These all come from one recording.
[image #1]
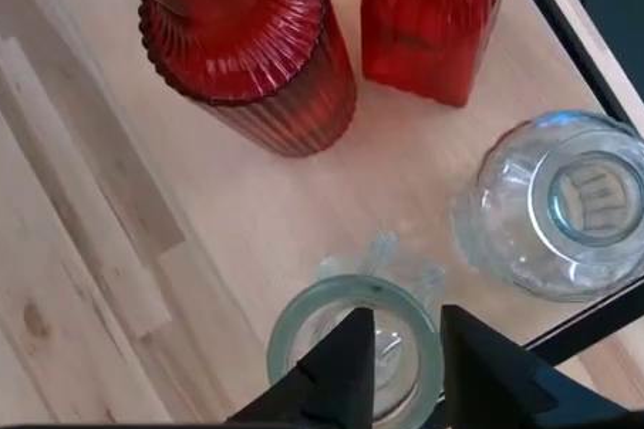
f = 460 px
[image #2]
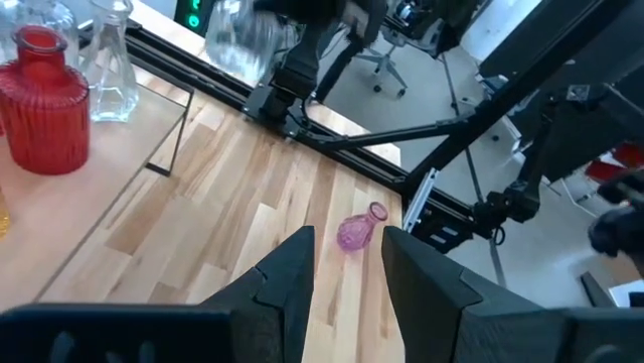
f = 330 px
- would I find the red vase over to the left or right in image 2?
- Left.
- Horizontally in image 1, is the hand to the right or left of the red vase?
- Left.
